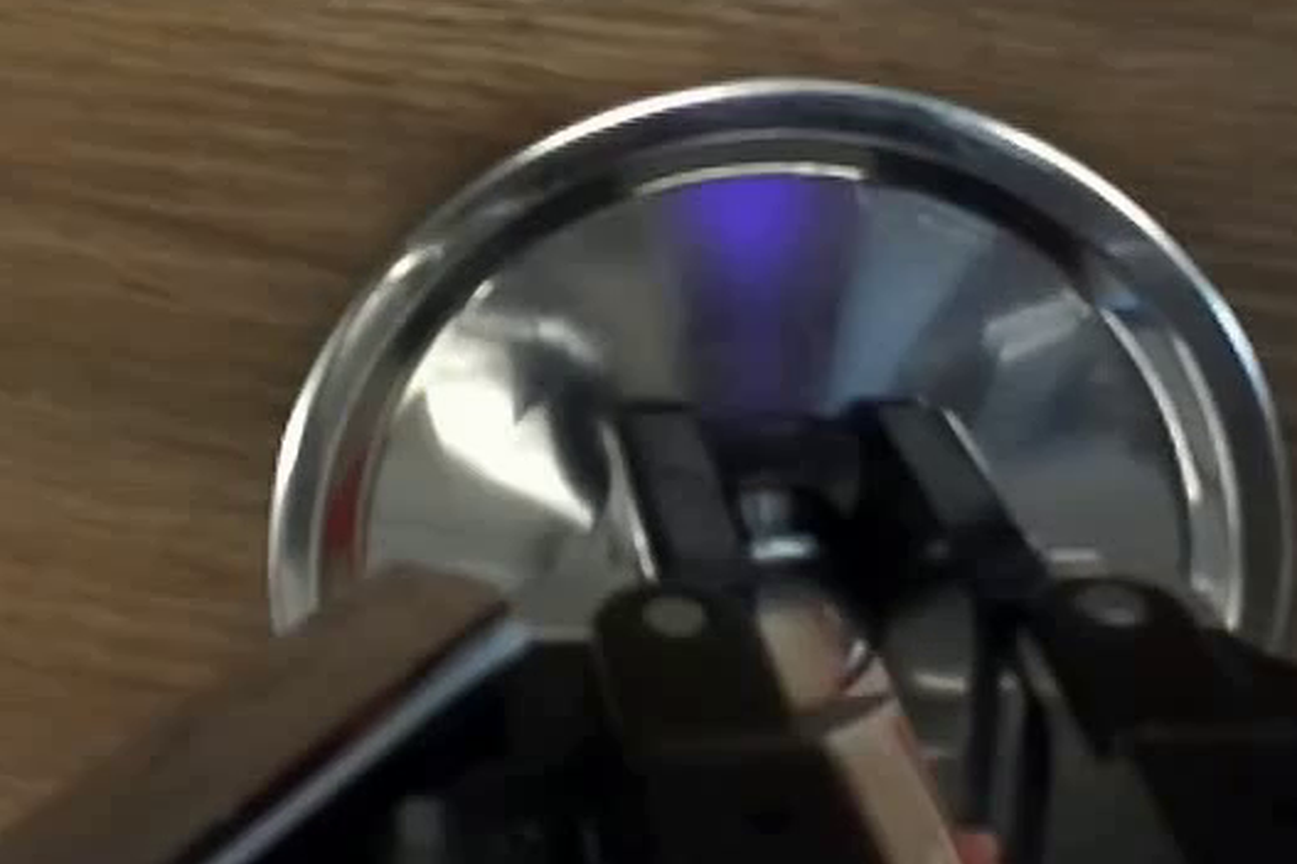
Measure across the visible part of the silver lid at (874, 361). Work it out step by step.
True size ≈ 8.4 cm
Edge pixels: (324, 351), (1257, 368)
Size in the image = √((1257 − 324)² + (368 − 351)²) = 933 px
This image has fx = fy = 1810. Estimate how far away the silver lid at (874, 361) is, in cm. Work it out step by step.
Distance = focal length × true size ÷ size in the image = 1810 × 8.4 ÷ 933 = 16.3 cm
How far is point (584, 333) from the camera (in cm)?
16.9
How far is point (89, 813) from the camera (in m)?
0.102
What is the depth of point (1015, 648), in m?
0.130
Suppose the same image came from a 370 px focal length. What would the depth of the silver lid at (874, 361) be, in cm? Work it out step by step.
Distance = focal length × true size ÷ size in the image = 370 × 8.4 ÷ 933 = 3.3 cm
